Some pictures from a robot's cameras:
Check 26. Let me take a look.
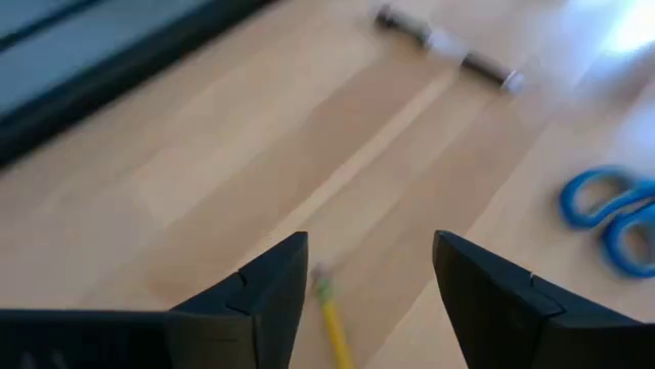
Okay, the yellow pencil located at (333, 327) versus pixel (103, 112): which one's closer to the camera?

the yellow pencil located at (333, 327)

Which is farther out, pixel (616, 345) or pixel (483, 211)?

pixel (483, 211)

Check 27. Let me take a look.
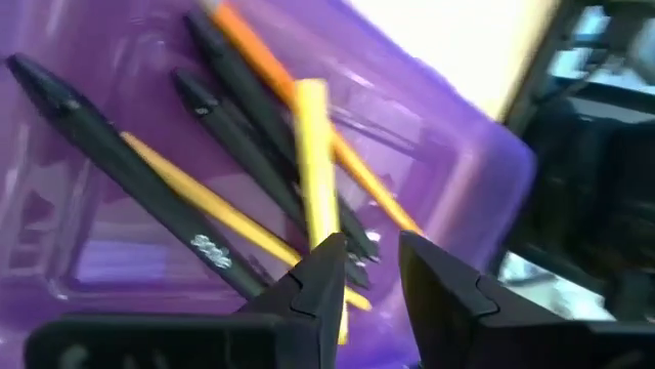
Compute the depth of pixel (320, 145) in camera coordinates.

11.7 cm

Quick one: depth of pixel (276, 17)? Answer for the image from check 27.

11.1 cm

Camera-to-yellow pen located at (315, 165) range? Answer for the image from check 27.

11.9 cm

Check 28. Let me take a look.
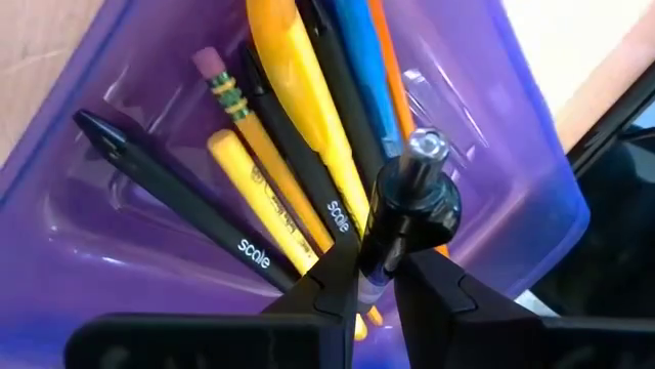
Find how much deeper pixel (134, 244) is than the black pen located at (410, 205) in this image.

5.1 cm

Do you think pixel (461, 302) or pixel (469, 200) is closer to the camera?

pixel (461, 302)

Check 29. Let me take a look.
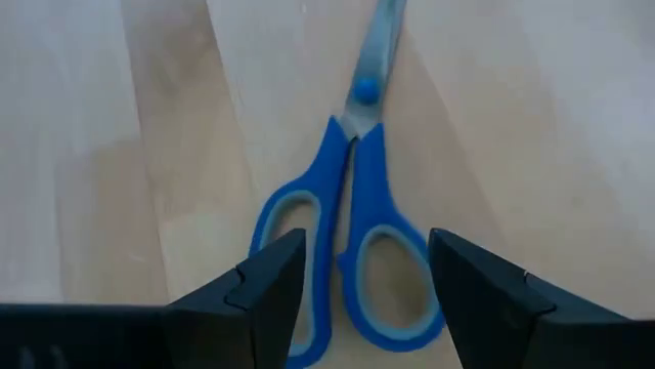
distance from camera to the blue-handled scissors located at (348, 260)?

12.8 cm

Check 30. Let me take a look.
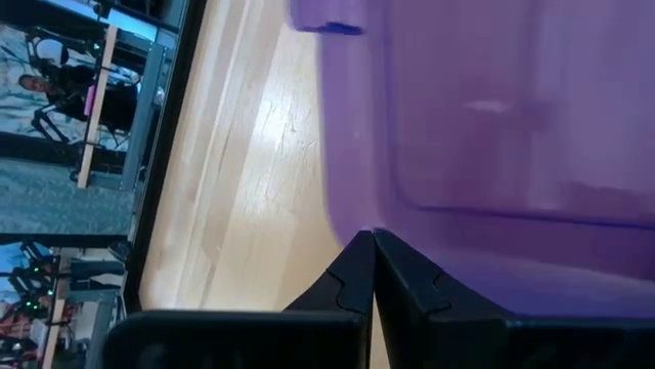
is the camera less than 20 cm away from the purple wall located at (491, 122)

yes

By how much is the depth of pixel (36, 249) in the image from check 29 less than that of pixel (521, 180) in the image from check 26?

9.4 cm

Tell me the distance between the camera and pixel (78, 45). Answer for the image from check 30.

270.5 cm

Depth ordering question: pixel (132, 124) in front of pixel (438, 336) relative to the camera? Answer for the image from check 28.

no

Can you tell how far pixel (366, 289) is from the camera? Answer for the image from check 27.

19.9 cm

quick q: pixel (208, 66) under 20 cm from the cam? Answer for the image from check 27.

yes

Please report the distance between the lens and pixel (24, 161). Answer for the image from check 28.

9.1 cm

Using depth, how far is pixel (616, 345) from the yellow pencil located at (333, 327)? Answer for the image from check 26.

16.2 cm

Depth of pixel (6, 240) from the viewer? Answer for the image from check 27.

9.1 cm

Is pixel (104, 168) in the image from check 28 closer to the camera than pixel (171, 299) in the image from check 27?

yes

